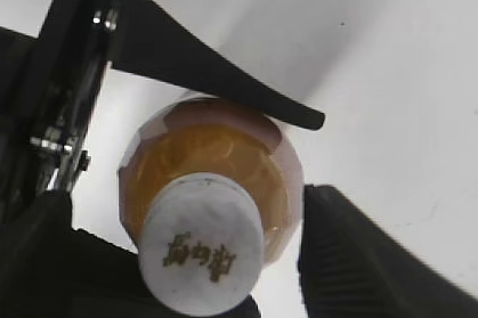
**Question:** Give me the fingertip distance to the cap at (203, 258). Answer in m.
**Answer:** 0.008

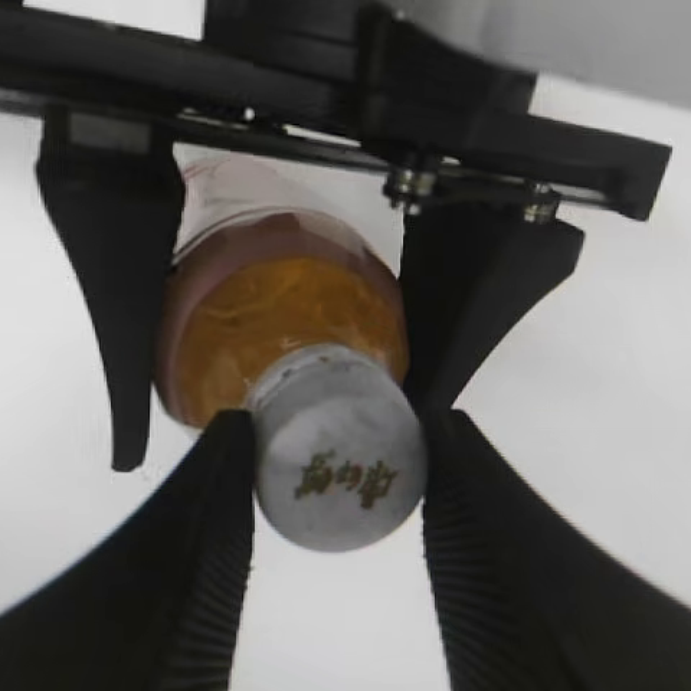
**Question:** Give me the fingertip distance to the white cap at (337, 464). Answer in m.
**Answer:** 0.014

